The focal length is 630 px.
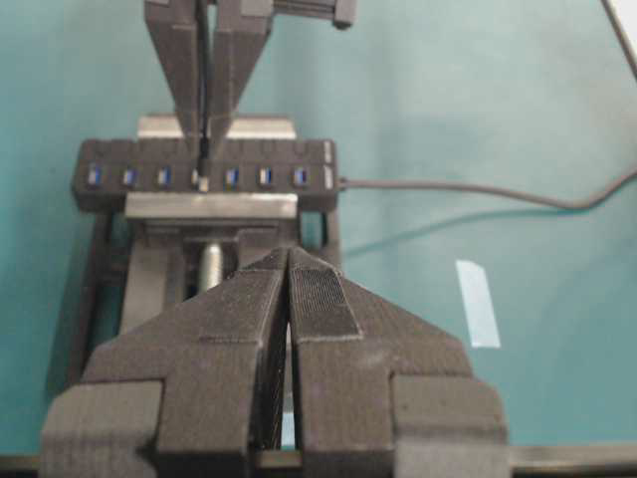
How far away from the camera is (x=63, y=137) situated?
1.459ft

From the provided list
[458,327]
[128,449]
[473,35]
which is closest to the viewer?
[128,449]

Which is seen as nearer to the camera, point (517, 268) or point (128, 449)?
point (128, 449)

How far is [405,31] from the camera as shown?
0.525m

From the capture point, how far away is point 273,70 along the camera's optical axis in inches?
19.36

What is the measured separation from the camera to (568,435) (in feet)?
1.149

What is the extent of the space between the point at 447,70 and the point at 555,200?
0.140m

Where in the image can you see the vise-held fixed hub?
[209,175]

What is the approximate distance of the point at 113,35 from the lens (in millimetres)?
506

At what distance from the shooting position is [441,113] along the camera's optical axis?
47.4 cm

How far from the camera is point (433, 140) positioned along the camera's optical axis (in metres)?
0.459

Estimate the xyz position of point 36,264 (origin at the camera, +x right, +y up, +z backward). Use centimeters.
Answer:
(-16.7, -1.8, -38.9)

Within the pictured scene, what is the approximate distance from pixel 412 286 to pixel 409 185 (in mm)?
76

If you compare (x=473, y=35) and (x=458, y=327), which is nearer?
(x=458, y=327)

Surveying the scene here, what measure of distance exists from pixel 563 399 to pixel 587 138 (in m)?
0.206

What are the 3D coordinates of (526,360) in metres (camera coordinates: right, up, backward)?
(0.129, -0.074, -0.372)

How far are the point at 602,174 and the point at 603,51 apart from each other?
13.6cm

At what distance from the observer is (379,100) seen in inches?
18.85
